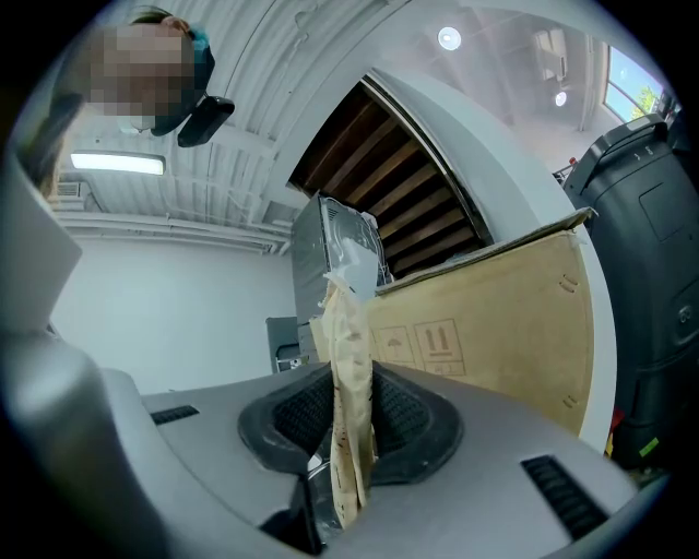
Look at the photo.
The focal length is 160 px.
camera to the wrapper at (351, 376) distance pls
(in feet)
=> 0.3
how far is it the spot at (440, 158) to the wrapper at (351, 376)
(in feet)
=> 7.1
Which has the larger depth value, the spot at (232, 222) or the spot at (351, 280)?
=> spot at (232, 222)
